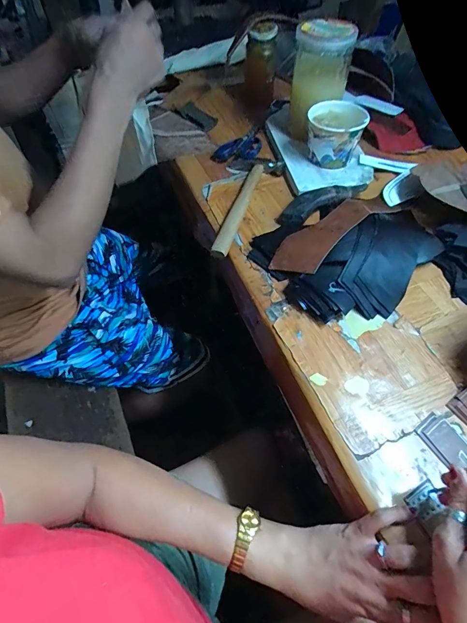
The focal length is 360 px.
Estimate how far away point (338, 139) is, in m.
0.586
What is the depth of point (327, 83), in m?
0.596
